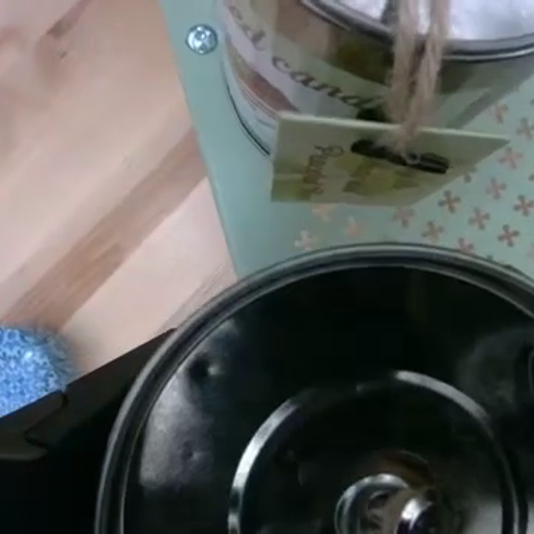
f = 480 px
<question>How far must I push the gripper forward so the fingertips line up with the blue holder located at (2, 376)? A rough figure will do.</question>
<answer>about 12 centimetres</answer>
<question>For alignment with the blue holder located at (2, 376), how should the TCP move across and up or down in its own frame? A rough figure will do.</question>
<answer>left: 17 centimetres and down: 8 centimetres</answer>
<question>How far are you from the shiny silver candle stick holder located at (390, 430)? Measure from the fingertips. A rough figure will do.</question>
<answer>about 3 centimetres</answer>
